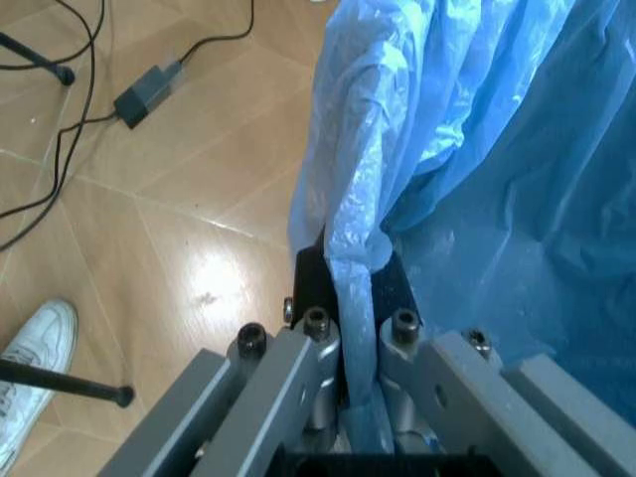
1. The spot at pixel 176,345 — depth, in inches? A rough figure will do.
~28 in
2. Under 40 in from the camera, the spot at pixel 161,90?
Yep
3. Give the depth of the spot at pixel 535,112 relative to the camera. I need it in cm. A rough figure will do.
~20 cm
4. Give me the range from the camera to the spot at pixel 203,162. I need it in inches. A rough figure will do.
~31 in
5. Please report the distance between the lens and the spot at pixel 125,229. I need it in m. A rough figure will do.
~0.73 m
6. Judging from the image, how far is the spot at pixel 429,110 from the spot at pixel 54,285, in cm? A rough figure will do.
~84 cm
